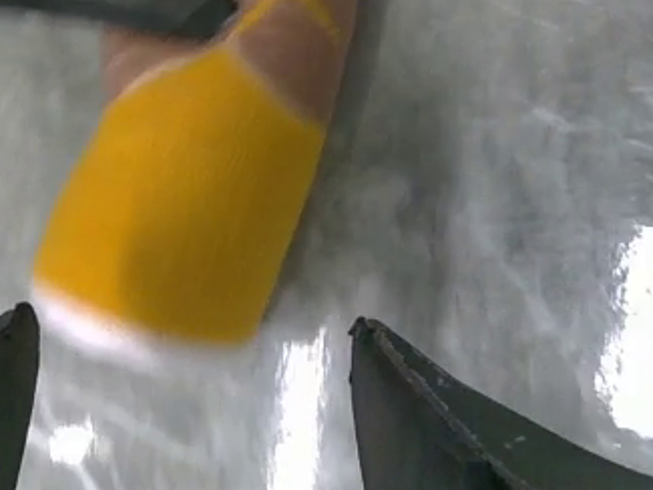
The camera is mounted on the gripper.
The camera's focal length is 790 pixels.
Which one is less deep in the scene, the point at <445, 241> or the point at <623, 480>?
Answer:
the point at <623, 480>
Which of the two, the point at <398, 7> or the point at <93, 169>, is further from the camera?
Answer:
the point at <398, 7>
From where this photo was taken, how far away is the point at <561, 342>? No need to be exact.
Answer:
about 22 centimetres
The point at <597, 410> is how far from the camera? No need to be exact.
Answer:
about 22 centimetres
